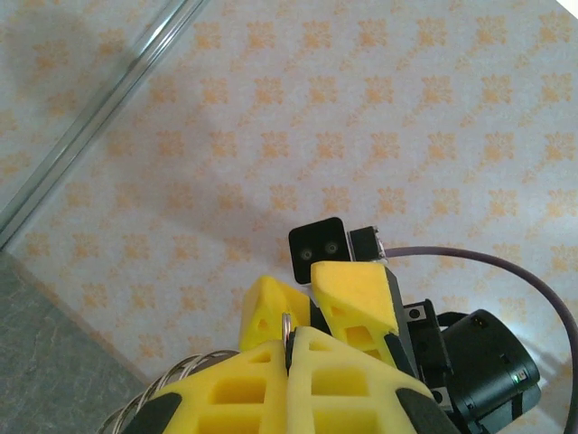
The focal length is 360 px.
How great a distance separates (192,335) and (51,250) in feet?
1.023

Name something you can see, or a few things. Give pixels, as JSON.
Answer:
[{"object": "keyring", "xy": [285, 322]}]

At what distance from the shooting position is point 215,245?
64.2 cm

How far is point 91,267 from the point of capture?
2.161 ft

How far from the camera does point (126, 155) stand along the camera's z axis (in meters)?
0.637

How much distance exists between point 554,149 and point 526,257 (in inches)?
7.32

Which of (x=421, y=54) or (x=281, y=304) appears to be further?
(x=421, y=54)

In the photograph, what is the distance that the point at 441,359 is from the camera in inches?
7.13

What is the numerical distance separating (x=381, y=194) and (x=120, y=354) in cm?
56.4

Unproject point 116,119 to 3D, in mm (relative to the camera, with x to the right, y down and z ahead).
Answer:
(-302, -176, 633)

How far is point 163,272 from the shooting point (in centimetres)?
65.1

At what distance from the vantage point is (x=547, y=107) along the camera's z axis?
0.583 meters

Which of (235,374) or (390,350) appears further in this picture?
(390,350)

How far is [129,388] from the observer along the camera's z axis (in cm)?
59.0

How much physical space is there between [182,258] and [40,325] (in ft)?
0.794

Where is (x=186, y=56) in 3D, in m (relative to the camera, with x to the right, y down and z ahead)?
(-0.172, -0.282, 0.618)

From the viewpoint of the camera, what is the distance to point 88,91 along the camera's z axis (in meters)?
0.584

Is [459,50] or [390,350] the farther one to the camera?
[459,50]
